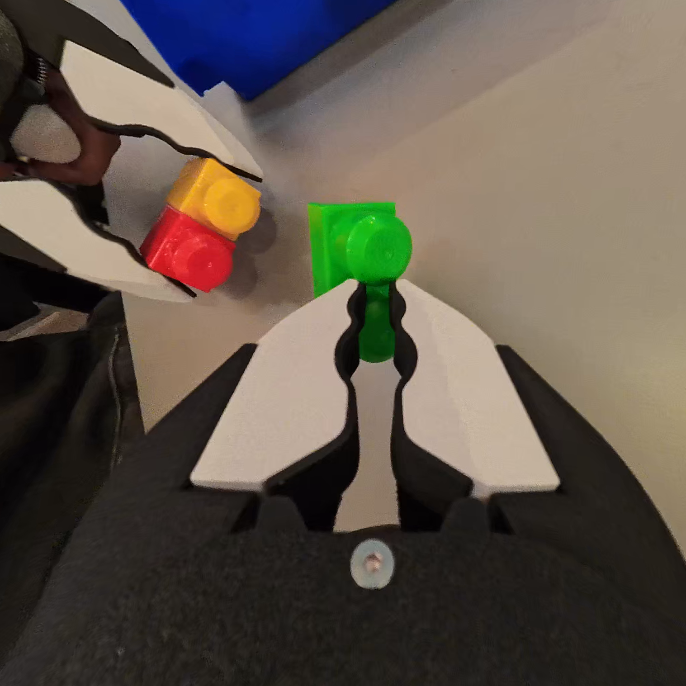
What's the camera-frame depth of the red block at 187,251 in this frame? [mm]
176
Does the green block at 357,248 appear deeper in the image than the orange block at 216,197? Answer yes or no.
No
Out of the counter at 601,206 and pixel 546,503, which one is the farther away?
counter at 601,206
